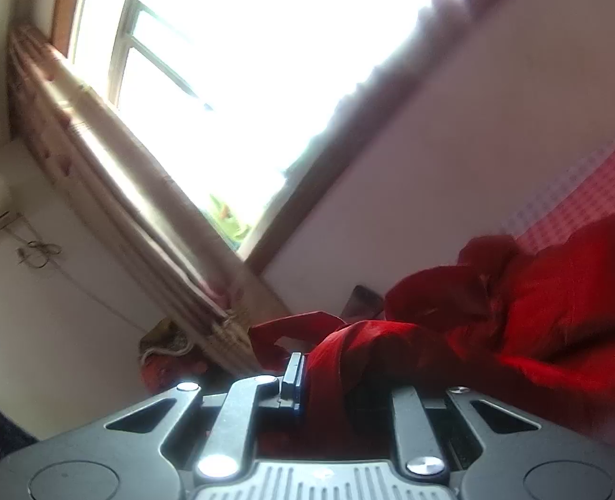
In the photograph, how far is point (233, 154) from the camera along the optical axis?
1093 millimetres

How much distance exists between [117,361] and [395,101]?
167.5cm

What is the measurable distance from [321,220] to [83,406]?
57.95 inches

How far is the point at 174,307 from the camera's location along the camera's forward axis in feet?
3.927

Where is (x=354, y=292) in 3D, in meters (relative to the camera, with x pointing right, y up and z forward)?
(0.127, -0.114, 0.966)

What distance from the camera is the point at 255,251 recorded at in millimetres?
1081

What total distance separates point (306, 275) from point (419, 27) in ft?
2.380

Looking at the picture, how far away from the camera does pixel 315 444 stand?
94 mm

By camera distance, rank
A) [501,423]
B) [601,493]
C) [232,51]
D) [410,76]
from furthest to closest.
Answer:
[232,51], [410,76], [501,423], [601,493]

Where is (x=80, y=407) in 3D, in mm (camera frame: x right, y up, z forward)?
(-1125, -727, 1358)

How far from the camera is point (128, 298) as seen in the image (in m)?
1.660

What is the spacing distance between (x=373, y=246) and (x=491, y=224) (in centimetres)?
29.8

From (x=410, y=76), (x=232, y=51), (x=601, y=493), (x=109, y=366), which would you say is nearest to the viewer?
(x=601, y=493)

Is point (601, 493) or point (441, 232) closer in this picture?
point (601, 493)

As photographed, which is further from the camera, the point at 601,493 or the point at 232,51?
the point at 232,51

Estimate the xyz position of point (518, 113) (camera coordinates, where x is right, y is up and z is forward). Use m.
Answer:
(0.385, 0.265, 0.550)

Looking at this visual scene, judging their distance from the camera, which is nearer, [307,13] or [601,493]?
[601,493]

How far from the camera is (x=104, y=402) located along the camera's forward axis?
1.457 metres

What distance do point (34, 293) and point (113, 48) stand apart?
1202 millimetres

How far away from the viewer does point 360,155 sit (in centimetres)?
77.6

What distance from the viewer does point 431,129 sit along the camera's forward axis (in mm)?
662

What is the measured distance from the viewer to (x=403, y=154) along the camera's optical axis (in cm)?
72.0

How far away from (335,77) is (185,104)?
56.4 centimetres
